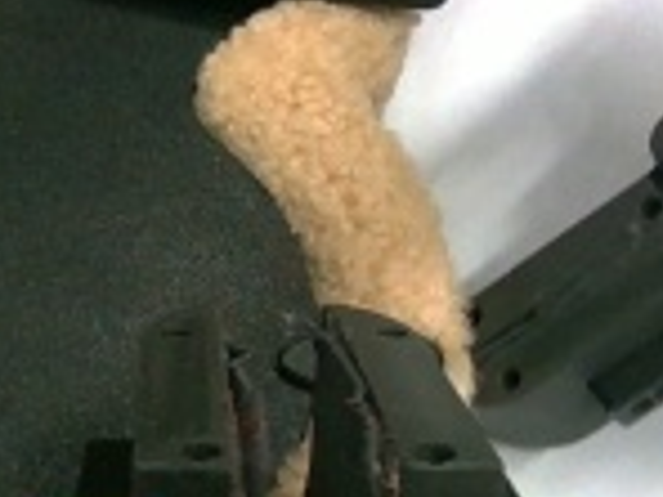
(1) the depth at the surface at (x=29, y=458)? Roughly is fine.
Solution: about 109 millimeters
(2) How far from the camera would you say the surface at (x=329, y=494) is? Roughly is fine.
Solution: about 91 millimeters
(3) At what distance from the camera does the surface at (x=450, y=190) appear? Roughly is fine.
Solution: about 184 millimeters
(4) What distance is there between the surface at (x=629, y=472) and the surface at (x=29, y=458)? Roughly is fine.
Solution: about 95 millimeters
(5) Compute the depth of the surface at (x=306, y=38) in camera coordinates. Roughly is fine.
Solution: about 156 millimeters
(6) Find the distance between the surface at (x=638, y=64) and the camera. Roughly is fine.
Solution: about 214 millimeters
